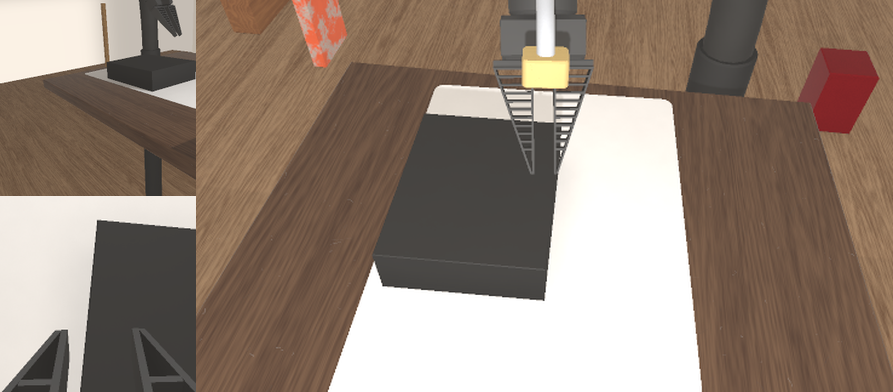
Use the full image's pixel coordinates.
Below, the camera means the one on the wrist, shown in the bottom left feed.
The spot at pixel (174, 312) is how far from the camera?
Approx. 16.8 cm.

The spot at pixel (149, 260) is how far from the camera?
Approx. 17.2 cm.

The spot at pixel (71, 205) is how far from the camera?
Approx. 23.2 cm.

